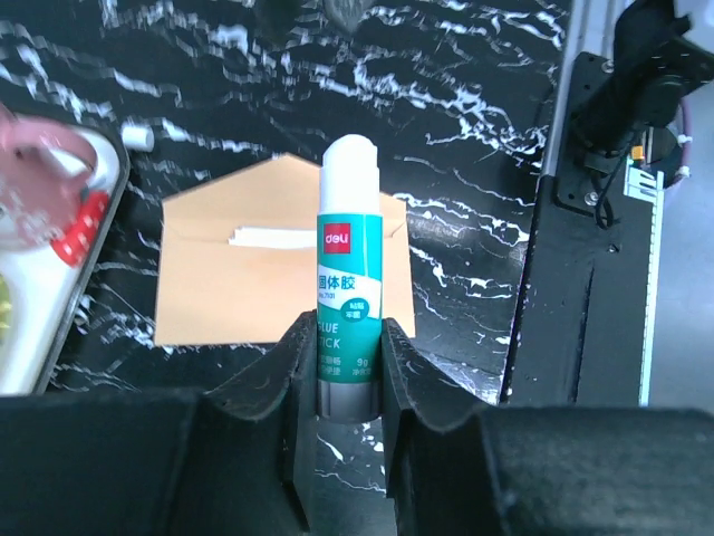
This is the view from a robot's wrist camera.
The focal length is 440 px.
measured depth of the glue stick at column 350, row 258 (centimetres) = 12.0
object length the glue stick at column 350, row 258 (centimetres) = 8.1
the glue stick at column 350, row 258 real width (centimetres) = 1.9
